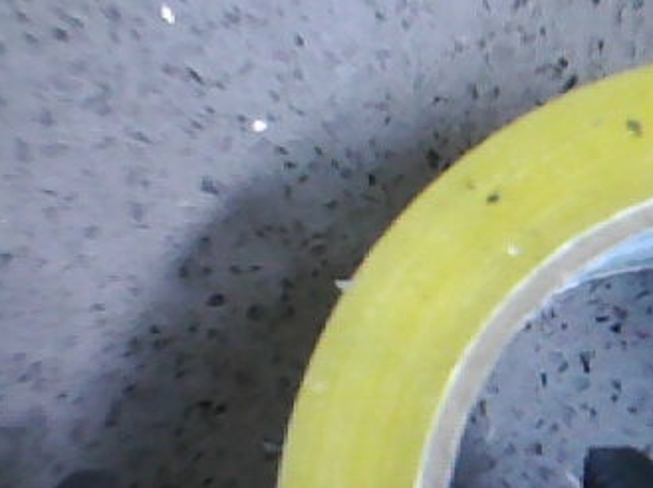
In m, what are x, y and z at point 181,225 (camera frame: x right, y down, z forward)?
(-0.022, -0.003, 0.147)

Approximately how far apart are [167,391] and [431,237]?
0.06 meters

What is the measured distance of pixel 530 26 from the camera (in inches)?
5.81

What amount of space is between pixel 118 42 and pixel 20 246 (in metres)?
0.03

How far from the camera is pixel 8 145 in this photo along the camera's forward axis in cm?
15.2

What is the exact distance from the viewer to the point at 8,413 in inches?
5.70

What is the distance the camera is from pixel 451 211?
105 millimetres

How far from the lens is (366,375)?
102 mm

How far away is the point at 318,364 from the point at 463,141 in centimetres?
5.5

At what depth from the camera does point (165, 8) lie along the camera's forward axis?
0.15 meters

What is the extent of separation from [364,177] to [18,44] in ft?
0.19

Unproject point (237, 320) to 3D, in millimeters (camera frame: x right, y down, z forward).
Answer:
(-13, 11, 144)

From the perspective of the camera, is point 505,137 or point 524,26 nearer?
point 505,137

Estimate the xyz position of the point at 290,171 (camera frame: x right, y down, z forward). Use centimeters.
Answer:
(-0.5, -1.1, 14.7)

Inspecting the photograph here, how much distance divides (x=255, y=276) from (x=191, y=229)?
0.039 feet

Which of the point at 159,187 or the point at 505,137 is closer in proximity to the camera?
the point at 505,137

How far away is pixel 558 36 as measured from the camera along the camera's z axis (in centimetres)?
14.7

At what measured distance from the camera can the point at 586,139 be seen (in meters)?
0.11

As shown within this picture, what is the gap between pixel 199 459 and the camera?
14.1 centimetres

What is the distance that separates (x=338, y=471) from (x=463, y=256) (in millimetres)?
26

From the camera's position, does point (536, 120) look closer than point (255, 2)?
Yes
